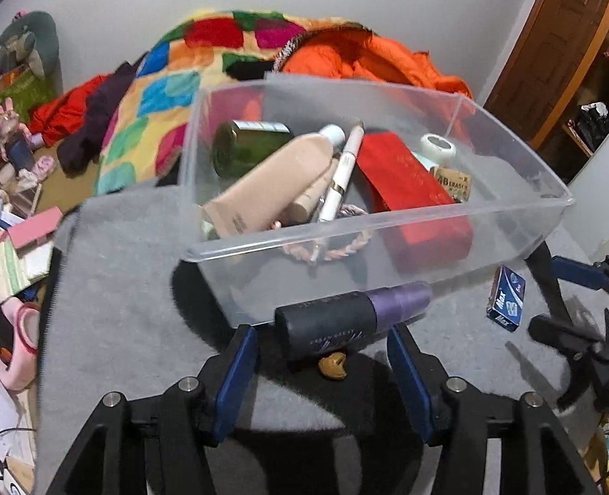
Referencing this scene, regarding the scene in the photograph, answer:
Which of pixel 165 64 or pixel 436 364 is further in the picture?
pixel 165 64

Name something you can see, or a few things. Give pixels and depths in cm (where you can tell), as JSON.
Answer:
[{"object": "red box", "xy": [405, 180], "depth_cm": 19.0}, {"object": "black-and-purple tube", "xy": [353, 321], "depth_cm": 12.0}, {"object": "grey table", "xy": [120, 330], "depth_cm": 13.1}, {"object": "clear bin", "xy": [378, 235]}, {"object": "tape roll", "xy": [437, 147], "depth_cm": 23.0}, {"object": "white pen", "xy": [342, 171], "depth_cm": 18.9}]

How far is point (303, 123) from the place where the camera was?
218mm

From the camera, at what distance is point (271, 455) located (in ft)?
0.328

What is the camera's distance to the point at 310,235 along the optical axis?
8.9cm

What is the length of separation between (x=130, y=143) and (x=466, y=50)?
2.250 metres

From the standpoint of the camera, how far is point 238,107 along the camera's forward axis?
0.191 metres

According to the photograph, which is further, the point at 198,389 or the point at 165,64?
the point at 165,64

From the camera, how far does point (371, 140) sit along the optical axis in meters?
0.225

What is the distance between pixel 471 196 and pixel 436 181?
0.075 metres

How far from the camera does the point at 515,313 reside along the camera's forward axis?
148 mm

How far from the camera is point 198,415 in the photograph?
6.4cm

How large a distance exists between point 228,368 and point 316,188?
0.429 ft

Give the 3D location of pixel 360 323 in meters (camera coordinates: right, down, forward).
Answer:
(0.025, 0.034, 0.121)

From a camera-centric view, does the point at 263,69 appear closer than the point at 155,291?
No

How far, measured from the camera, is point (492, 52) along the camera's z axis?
1.413 meters

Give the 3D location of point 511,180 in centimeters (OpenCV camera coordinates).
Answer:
(18.6, -6.4, 19.6)

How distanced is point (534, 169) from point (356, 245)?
19.3 centimetres
